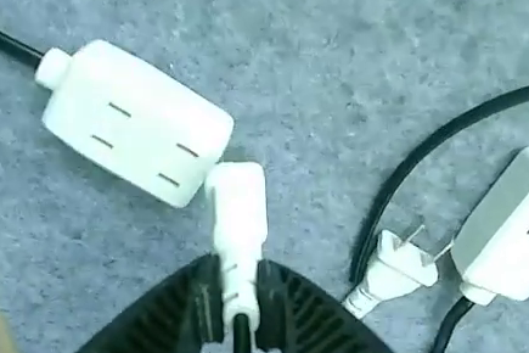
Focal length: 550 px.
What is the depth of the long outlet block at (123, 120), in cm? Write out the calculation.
Physical size ≈ 3.3 cm
Edge pixels: (97, 163), (156, 68)
Size in the image = √((156 - 97)² + (163 - 68)²) = 112 px
Distance from the camera = focal length × physical size / size in the image = 550 × 3.3 / 112 = 16.2 cm
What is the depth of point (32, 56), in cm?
16.3
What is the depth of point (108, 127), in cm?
15.9
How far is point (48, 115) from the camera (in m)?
0.159
